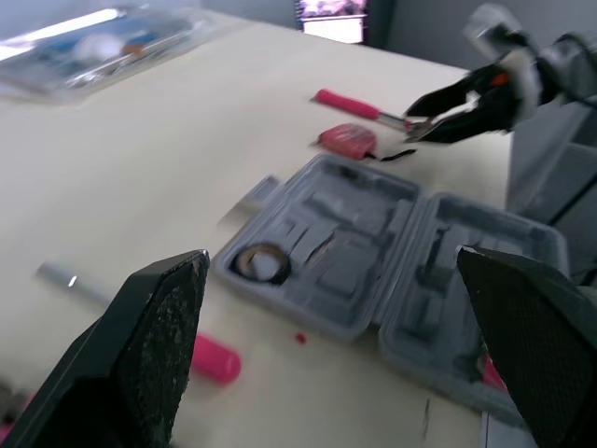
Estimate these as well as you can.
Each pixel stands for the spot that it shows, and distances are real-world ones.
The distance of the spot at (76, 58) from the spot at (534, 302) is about 670 mm.
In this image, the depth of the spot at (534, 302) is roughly 70 mm.
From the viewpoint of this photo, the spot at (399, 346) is 228 mm away.
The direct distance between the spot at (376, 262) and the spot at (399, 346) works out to 78 mm.
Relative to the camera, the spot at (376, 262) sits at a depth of 291 mm.
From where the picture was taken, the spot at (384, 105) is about 543 mm away.
